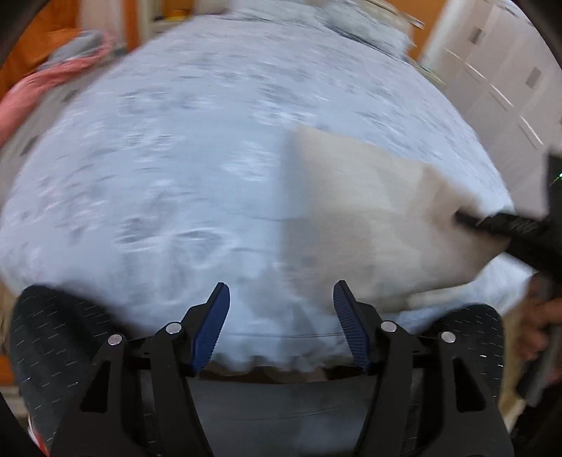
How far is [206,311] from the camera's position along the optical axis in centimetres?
8.5

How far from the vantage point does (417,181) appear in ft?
1.257

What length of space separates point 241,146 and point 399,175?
0.306 m

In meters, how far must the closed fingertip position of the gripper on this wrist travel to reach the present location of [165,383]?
0.092

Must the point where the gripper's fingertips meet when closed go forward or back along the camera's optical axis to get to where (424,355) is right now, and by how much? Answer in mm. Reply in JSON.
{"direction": "back", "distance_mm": 73}

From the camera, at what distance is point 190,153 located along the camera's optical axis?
313 millimetres

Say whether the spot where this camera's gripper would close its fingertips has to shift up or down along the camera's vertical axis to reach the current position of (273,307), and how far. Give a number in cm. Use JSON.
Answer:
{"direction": "down", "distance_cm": 5.8}

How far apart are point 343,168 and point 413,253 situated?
0.180m

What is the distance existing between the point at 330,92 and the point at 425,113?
0.456m

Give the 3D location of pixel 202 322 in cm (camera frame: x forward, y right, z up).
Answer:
(7.8, -3.2, -3.8)

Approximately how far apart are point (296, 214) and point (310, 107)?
28.8 cm

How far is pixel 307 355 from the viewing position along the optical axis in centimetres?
23.0

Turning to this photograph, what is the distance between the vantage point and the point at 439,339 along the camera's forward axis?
0.196ft

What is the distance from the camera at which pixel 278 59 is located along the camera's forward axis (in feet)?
1.826

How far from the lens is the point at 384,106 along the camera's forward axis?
1.708 feet

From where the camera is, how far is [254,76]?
46.7 cm

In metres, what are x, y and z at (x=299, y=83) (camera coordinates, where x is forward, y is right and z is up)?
(0.483, 0.051, 0.388)

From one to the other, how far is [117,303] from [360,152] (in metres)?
0.460

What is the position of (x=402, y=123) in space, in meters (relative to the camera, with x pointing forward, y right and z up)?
(0.498, 0.352, 0.303)

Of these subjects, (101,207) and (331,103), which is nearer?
(101,207)

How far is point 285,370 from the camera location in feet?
0.714

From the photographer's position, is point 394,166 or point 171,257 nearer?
point 171,257

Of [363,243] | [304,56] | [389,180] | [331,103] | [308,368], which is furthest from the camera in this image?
[304,56]

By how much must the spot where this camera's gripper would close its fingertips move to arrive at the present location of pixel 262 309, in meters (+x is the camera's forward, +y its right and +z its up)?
(0.109, -0.020, -0.059)

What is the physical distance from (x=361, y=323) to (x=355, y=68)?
0.943 m

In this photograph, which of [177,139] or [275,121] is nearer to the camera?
[177,139]

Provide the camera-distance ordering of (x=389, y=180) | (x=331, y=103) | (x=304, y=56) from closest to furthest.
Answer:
(x=389, y=180) → (x=331, y=103) → (x=304, y=56)
